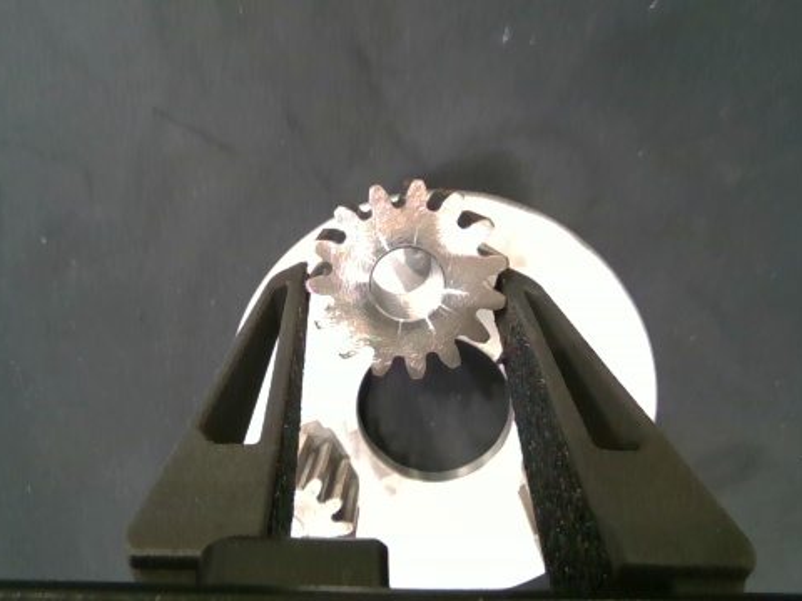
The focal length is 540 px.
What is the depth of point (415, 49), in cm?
16.8
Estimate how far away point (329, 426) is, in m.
0.180
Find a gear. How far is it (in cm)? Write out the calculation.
Location: (386, 282)
Endpoints: (315, 270), (492, 286)
Apparent span = √((492 - 315)² + (286 - 270)²) = 178 px
True span ≈ 3.7 cm
Depth = focal length · true span / apparent span = 540 · 3.7 / 178 = 11.2 cm
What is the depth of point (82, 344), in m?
0.190
